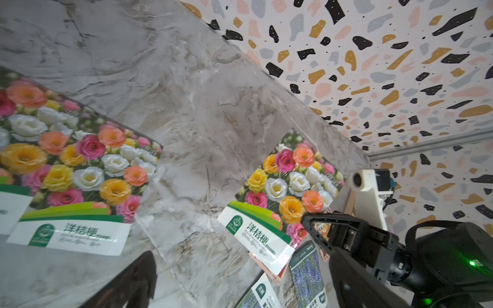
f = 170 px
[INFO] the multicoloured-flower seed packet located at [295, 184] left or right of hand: right
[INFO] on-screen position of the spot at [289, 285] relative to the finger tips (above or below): below
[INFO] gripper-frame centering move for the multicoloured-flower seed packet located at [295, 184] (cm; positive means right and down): (8, 6)
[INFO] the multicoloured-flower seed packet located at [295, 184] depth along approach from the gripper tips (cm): 15
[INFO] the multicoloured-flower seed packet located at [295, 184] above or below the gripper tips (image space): above
